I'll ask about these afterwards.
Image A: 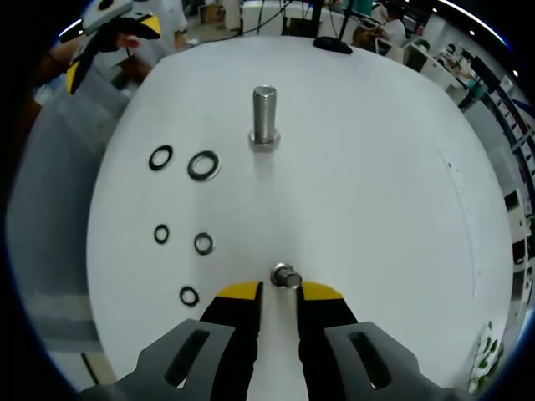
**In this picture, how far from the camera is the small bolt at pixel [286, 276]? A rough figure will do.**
126mm

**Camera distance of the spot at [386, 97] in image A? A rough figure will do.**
245mm

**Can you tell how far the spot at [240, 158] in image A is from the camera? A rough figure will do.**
172mm

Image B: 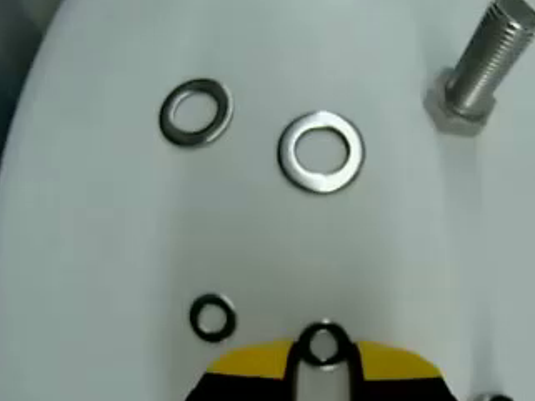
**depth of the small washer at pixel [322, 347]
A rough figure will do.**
122mm

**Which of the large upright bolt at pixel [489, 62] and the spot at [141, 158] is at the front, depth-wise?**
the large upright bolt at pixel [489, 62]

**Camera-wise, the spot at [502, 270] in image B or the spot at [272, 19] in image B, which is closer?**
the spot at [502, 270] in image B

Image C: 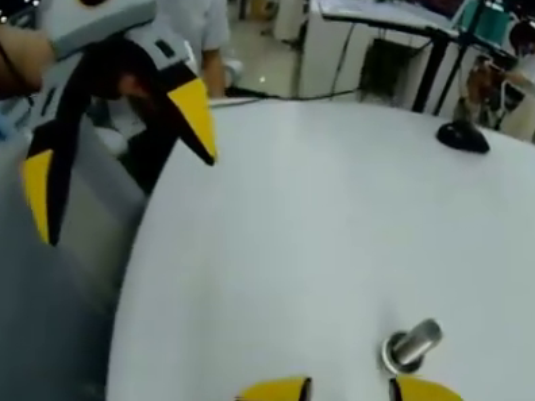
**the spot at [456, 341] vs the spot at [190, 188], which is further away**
the spot at [190, 188]

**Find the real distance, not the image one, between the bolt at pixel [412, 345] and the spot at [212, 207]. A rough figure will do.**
240mm

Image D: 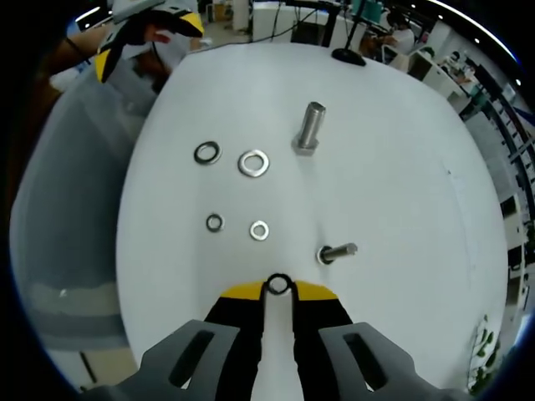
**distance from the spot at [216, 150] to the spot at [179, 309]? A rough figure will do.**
187mm

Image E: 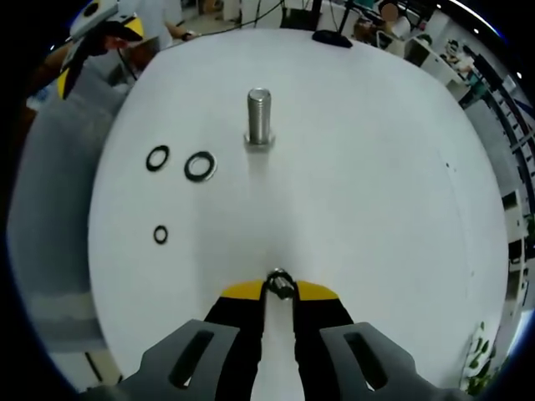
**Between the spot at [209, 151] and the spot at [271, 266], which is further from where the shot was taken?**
the spot at [209, 151]

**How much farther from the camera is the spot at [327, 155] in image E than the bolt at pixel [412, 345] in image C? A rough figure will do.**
33mm

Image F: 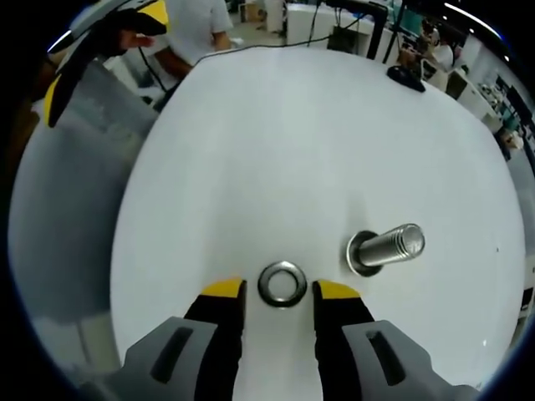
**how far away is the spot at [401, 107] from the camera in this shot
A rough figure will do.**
203mm

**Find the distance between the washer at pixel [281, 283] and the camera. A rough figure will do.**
121mm

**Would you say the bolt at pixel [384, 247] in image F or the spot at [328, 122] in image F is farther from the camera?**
the spot at [328, 122] in image F

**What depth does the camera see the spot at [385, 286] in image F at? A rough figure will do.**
115mm

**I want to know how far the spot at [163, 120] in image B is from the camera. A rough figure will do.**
156mm

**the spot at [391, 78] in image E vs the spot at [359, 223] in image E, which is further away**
the spot at [391, 78] in image E

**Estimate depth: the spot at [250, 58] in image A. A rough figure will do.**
263mm

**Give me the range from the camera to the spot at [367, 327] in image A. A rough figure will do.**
52mm

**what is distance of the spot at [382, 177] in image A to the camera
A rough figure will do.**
175mm

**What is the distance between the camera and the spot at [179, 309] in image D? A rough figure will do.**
138mm

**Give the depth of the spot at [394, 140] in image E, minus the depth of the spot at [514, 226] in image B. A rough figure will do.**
78mm

